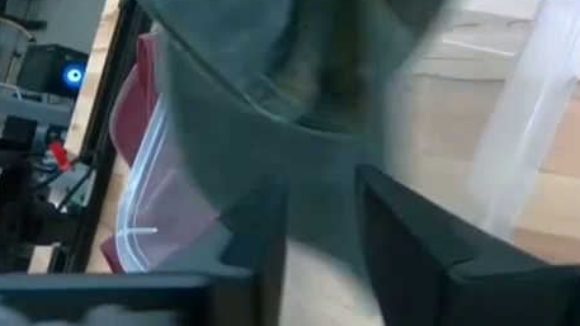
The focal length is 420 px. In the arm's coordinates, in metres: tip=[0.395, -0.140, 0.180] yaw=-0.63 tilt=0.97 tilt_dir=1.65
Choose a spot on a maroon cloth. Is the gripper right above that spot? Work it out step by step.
Maroon cloth: pixel (133, 107)
Where the gripper would land: (530, 225)
Offset right in the picture ≈ -0.374 m
Offset up in the picture ≈ 0.145 m
Picture right, in the arm's axes = (cos(yaw), sin(yaw)) = (cos(-0.63), sin(-0.63)) = (0.808, -0.589)
Picture up, in the arm's axes = (-sin(yaw), cos(yaw)) = (0.589, 0.808)
Move = offset right × picture right + offset up × picture up = -0.374 × (0.808, -0.589) + 0.145 × (0.589, 0.808) = (-0.217, 0.337) m
Target = tip + move = (0.395, -0.140) + (-0.217, 0.337) = (0.178, 0.197) m
Distance to move = √((-0.217)² + 0.337²) = 0.401 m
Lined up (within 0.02 m)? 0.401 ≥ 0.02, so no
